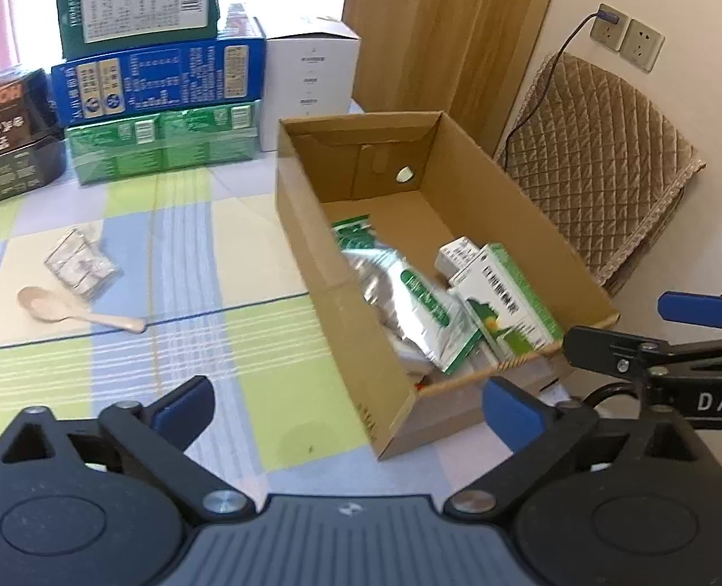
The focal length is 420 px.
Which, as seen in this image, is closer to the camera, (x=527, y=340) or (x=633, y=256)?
(x=527, y=340)

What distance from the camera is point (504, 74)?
2.864 feet

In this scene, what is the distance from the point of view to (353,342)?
331 millimetres

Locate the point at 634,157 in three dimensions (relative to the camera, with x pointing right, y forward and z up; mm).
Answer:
(509, 639, 245)

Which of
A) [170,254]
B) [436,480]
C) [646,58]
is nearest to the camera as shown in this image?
[436,480]

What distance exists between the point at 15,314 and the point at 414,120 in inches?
20.59

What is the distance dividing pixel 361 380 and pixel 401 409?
0.072 m

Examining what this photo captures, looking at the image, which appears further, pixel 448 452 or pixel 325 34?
pixel 325 34

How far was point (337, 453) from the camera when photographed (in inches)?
13.57

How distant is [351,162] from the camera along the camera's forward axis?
0.503 meters

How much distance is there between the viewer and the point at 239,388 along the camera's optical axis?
14.50 inches

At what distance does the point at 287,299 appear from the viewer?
0.441 meters

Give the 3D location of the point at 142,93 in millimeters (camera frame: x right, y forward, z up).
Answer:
(-272, 438, 248)

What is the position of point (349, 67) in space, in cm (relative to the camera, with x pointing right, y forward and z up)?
(-1.4, 53.8, 31.6)

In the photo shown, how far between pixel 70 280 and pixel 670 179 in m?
0.895

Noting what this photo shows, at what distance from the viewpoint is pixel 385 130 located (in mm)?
482

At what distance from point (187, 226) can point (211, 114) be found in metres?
0.153

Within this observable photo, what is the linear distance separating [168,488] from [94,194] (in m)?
0.565

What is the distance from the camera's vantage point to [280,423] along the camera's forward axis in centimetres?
35.4

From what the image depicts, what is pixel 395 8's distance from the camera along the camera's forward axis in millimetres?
654

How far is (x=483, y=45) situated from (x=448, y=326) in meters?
0.724

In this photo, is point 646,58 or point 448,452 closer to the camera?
point 448,452

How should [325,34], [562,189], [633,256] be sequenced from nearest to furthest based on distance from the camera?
[325,34]
[633,256]
[562,189]
